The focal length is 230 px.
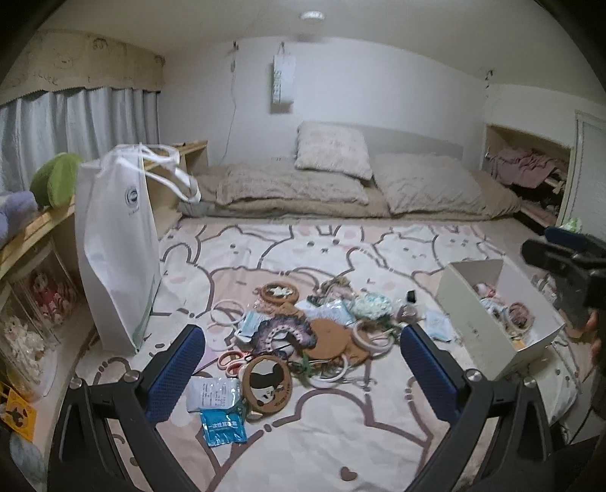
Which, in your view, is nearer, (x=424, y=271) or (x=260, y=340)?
(x=260, y=340)

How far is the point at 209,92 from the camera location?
40.48 inches

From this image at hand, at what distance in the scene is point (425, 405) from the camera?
0.311 metres

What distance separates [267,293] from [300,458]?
401 millimetres

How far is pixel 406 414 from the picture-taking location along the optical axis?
30.3 cm

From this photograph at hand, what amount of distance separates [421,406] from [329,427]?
16.9 cm

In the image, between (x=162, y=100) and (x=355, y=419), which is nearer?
(x=355, y=419)

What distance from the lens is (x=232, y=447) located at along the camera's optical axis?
0.260 m

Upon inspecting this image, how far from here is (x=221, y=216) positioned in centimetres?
95.4

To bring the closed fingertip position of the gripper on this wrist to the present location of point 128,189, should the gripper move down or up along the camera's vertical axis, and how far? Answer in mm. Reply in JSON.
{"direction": "up", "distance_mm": 165}

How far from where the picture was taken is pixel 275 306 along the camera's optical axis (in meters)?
0.548

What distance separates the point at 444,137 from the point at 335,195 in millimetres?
1032

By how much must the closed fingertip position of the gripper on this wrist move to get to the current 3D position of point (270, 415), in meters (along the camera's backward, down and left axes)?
(-0.190, 0.225, 0.050)

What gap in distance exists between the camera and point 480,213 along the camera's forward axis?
1008 millimetres

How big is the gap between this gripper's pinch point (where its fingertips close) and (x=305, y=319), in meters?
0.376

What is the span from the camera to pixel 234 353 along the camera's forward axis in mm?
420

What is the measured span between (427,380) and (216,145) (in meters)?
1.476

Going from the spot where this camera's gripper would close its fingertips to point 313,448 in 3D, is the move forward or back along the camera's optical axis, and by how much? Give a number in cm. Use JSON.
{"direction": "forward", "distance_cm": 13.9}

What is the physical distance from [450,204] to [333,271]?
2.715ft

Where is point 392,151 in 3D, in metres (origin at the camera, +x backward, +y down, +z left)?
(-1.275, -0.683, -0.580)

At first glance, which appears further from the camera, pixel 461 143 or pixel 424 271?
pixel 461 143

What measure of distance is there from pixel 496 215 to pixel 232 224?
1.452 meters

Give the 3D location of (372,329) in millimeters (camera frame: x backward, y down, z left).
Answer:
(-489, 159, -163)

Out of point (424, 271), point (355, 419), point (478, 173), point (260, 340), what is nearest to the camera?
point (355, 419)

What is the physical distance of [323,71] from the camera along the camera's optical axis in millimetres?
1006

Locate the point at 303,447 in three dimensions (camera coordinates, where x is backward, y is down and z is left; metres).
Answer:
(-0.272, 0.291, -0.005)

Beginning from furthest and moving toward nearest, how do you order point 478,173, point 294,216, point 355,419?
point 478,173 → point 294,216 → point 355,419
